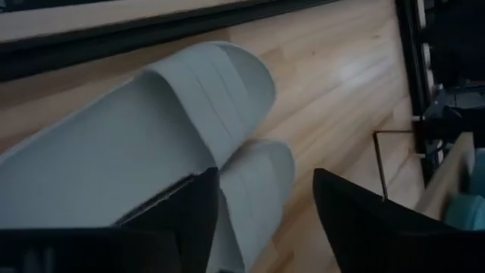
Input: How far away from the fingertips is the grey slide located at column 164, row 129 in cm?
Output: 11.9 centimeters.
